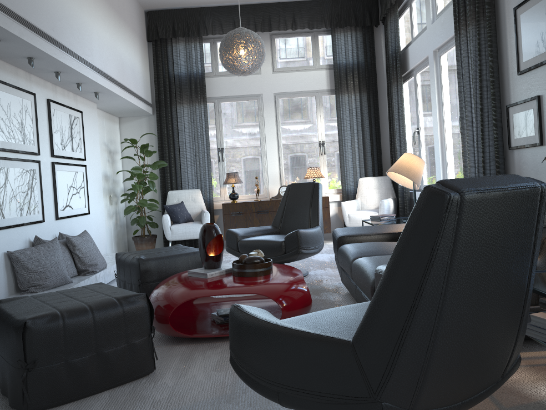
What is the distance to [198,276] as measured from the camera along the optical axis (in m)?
2.95

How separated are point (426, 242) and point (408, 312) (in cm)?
17

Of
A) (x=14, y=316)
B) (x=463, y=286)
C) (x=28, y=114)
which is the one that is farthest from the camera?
(x=28, y=114)

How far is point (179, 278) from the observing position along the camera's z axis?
2.99 meters

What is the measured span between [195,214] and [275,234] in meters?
2.28

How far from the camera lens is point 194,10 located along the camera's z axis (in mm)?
6605

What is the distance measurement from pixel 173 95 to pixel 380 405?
606 centimetres

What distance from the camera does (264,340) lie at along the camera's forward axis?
1427 mm

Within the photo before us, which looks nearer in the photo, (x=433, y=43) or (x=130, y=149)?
(x=433, y=43)

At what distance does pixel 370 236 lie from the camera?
3.72 metres

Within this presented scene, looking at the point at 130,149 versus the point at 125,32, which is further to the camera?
the point at 130,149

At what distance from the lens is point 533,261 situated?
1.25 metres

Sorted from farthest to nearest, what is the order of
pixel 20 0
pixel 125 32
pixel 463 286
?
pixel 125 32
pixel 20 0
pixel 463 286

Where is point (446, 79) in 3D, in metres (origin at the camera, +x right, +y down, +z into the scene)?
(1.74, -1.26, 4.90)

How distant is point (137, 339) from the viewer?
2211 mm

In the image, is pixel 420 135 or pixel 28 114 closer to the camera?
pixel 28 114

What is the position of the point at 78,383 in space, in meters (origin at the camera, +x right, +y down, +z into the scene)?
(-0.80, 0.73, 2.04)

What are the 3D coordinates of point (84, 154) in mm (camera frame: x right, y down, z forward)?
(-1981, -527, 5146)

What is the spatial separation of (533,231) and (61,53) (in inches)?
145

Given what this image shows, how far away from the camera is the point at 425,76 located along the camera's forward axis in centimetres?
553

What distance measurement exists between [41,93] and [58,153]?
1.83 ft

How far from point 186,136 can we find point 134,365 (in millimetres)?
4832

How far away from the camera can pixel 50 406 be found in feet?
6.50
